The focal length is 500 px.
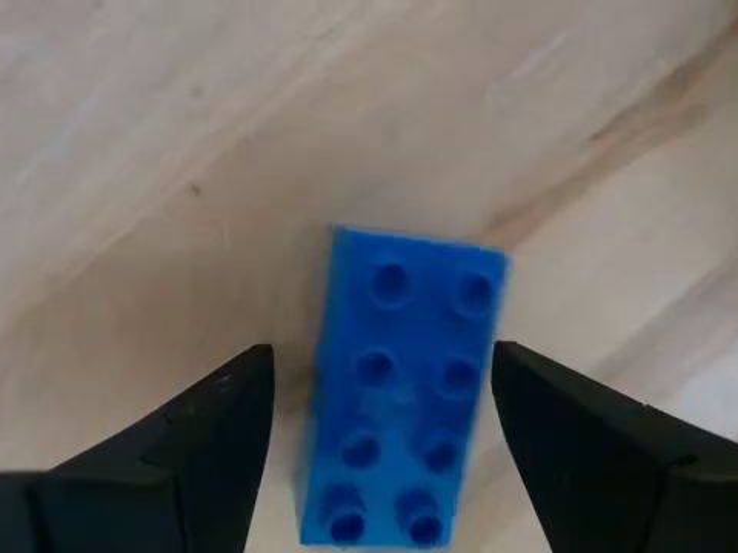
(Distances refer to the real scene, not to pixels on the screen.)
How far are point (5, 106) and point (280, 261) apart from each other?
0.196ft

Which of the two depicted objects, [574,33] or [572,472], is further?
[574,33]

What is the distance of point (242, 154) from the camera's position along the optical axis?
0.328ft

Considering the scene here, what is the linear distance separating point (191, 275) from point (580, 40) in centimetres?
9.8

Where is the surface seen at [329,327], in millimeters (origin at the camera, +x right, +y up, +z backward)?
(-8, -10, -96)

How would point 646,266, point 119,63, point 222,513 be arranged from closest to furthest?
point 222,513
point 119,63
point 646,266

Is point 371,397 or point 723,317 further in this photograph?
point 723,317

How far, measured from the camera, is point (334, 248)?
0.341 ft

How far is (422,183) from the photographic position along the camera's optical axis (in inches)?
4.30

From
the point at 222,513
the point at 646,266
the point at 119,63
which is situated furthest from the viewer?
the point at 646,266

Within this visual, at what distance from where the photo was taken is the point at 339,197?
0.347 feet

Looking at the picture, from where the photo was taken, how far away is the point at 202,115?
9.7 centimetres

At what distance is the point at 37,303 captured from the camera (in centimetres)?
9.6

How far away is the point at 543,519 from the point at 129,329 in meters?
0.087

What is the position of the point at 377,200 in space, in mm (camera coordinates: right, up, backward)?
(2, 16, -108)

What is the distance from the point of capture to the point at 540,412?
0.086 metres

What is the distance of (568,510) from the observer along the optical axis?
0.079 m

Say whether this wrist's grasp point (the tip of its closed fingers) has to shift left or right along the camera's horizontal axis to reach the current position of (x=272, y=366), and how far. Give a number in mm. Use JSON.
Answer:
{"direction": "left", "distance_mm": 22}

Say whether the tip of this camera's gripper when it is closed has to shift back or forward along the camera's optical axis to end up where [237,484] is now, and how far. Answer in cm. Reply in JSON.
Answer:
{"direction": "back", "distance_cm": 3.1}

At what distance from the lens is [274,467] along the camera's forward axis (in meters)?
0.114

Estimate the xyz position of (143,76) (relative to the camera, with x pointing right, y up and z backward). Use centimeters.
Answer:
(-4.4, 3.9, -9.3)

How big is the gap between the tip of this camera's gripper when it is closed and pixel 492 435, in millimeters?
37

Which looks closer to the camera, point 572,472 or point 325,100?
point 572,472

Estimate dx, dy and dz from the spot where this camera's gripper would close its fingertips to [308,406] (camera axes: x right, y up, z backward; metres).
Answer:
(-0.017, -0.009, -0.002)

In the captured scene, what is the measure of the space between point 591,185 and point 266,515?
10.9 centimetres

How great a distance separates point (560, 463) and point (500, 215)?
55mm

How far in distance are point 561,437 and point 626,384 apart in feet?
0.205
